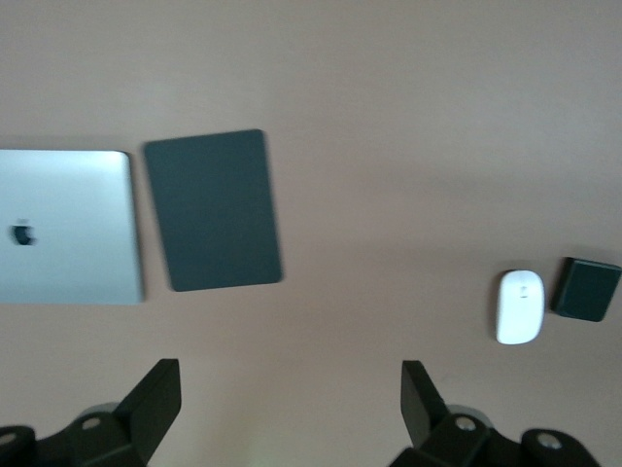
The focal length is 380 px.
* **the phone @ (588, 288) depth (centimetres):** 52.6
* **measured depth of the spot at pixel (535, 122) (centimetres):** 47.9
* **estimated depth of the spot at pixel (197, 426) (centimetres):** 58.8
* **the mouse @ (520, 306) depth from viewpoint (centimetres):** 51.7
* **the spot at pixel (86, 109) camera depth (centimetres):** 47.1
